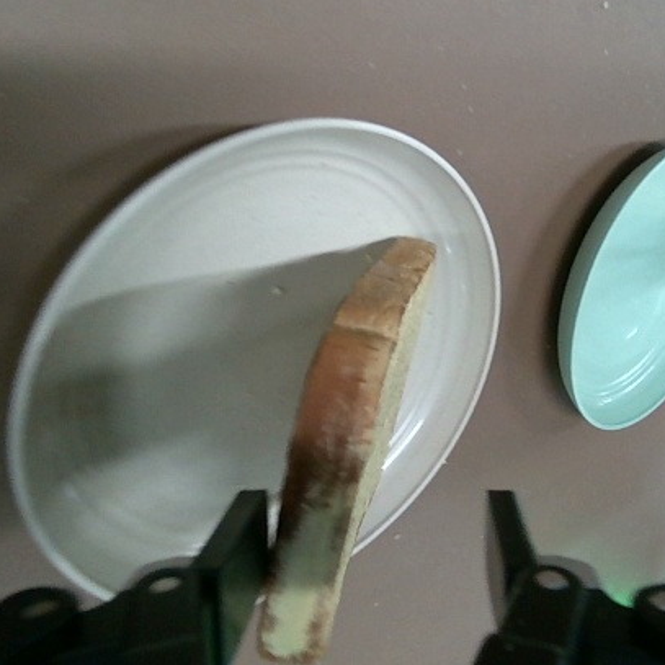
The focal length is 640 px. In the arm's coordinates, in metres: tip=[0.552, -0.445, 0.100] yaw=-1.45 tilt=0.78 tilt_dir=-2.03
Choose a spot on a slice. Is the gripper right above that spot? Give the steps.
Slice: pixel (358, 371)
Going straight down, the gripper lands at: (214, 357)
Gap right in the picture ≈ 0.001 m
Gap up in the picture ≈ 0.044 m (measured parallel to the ground, though from here the point appears below the landing spot)
Picture right, in the arm's axes = (cos(yaw), sin(yaw)) = (cos(-1.45), sin(-1.45)) = (0.121, -0.993)
Picture up, in the arm's axes = (-sin(yaw), cos(yaw)) = (0.993, 0.121)
Move = gap right * picture right + gap up * picture up = 0.001 * (0.121, -0.993) + 0.044 * (0.993, 0.121) = (0.044, 0.004) m
New position = tip + move = (0.552, -0.445) + (0.044, 0.004) = (0.596, -0.441) m
Length of the move = sqrt(0.044^2 + 0.004^2) = 0.044 m
Lined up (within 0.02 m)? 0.044 >= 0.02, so no
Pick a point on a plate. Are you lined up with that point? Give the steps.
Plate: pixel (657, 262)
Going straight down, the gripper lands at: (214, 357)
Gap right in the picture ≈ 0.319 m
Gap up in the picture ≈ -0.066 m (measured parallel to the ground, though from here the point appears above the landing spot)
Picture right, in the arm's axes = (cos(yaw), sin(yaw)) = (cos(-1.45), sin(-1.45)) = (0.121, -0.993)
Picture up, in the arm's axes = (-sin(yaw), cos(yaw)) = (0.993, 0.121)
Move = gap right * picture right + gap up * picture up = 0.319 * (0.121, -0.993) + (-0.066) * (0.993, 0.121) = (-0.027, -0.325) m
New position = tip + move = (0.552, -0.445) + (-0.027, -0.325) = (0.525, -0.770) m
Length of the move = sqrt((-0.027)^2 + (-0.325)^2) = 0.326 m
Lined up (within 0.02 m)? 0.326 >= 0.02, so no
